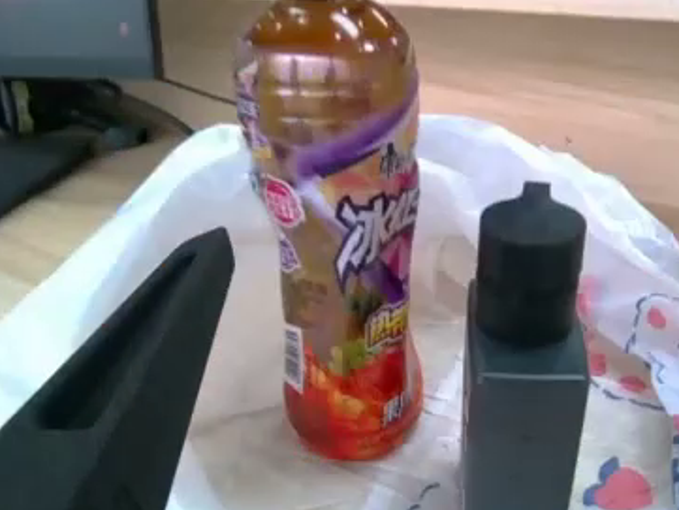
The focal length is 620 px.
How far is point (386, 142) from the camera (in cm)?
21.1
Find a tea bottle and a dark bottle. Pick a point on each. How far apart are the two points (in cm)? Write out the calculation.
Tea bottle: pixel (335, 215), depth ≈ 21.7 cm
Dark bottle: pixel (518, 403), depth ≈ 18.6 cm
Gap in the image plane ≈ 8.4 cm
Depth gap = 21.7 - 18.6 = 3.1 cm
Total distance = √(gap in the image plane² + depth gap²) = √(8.4² + 3.1²) = 9.0 cm
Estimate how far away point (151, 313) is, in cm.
9.7
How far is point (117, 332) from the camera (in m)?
0.090
